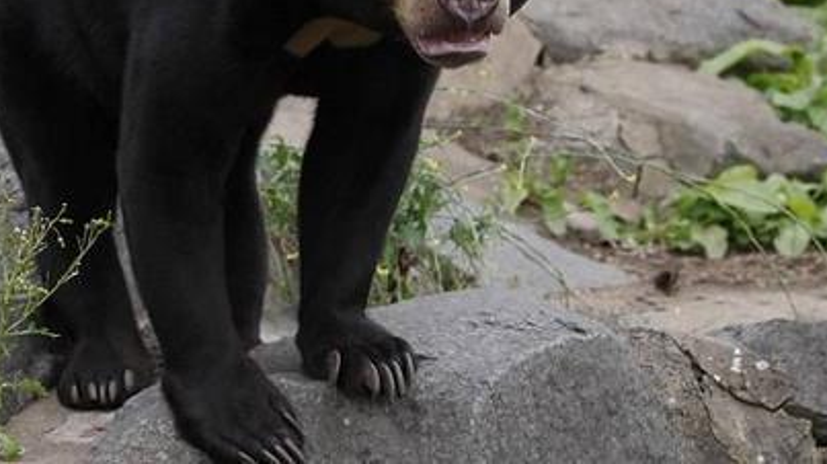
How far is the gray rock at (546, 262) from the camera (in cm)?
1332.8
